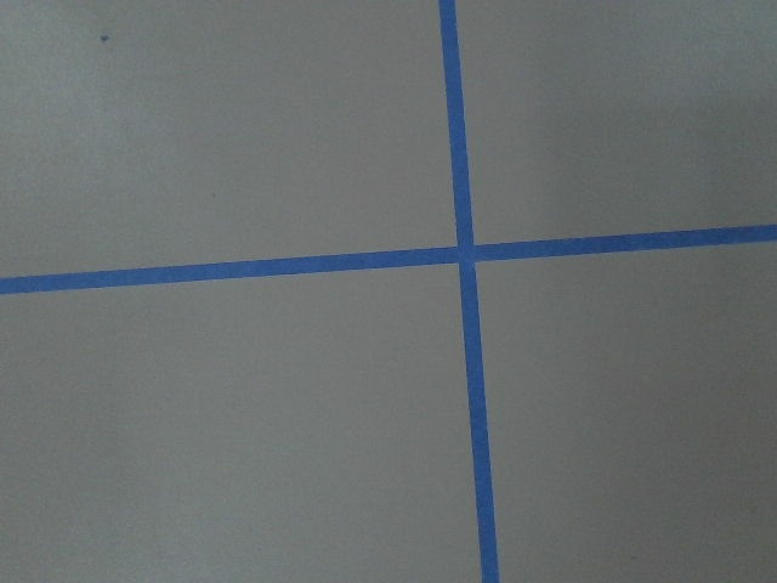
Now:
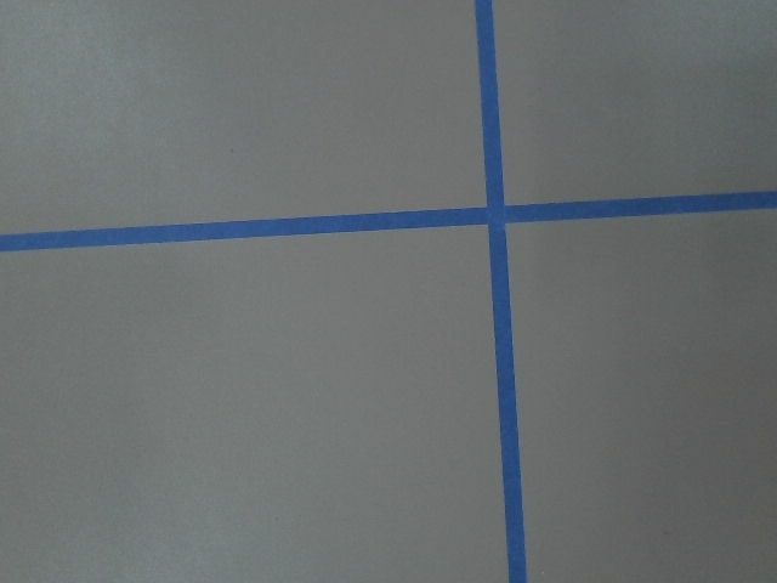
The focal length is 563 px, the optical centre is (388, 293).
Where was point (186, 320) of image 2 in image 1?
[171, 358]
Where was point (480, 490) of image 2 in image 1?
[455, 517]
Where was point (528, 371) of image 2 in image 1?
[499, 402]
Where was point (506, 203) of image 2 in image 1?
[476, 243]
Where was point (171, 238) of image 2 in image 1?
[157, 280]
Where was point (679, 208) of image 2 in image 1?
[639, 245]
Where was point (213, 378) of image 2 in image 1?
[197, 413]
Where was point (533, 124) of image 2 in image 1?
[500, 167]
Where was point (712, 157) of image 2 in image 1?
[669, 196]
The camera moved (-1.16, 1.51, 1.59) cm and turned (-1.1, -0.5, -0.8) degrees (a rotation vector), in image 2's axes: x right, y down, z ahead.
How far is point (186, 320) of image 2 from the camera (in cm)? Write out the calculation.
Match in image 1: (171, 358)
Lens distortion: small
With the camera's turn undone = (171, 358) rotated by (1.1, 0.5, 0.8) degrees = (176, 344)
Parallax in y = 344 - 320 = 24 px
Pixels from centre = 344 - 293 = 51 px
Depth = (focal length * move down - pixels from centre * move ahead) / parallax = (563 * 1.51 - 51 * 1.59) / 24 = (850.13 - 81.09) / 24 = 769.04 / 24 = 32.0 cm
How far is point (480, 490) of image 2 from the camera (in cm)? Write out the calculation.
Match in image 1: (455, 517)
Lens distortion: small
With the camera's turn undone = (455, 517) rotated by (1.1, 0.5, 0.8) degrees = (456, 506)
Parallax in x = 456 - 480 = -24 px
Pixels from centre = 456 - 388 = 68 px
Depth = (focal length * move right - pixels from centre * move ahead) / parallax = (563 * (-1.16) - 68 * 1.59) / (-24) = (-653.08 - 108.12) / (-24) = -761.2 / (-24) = 31.7 cm
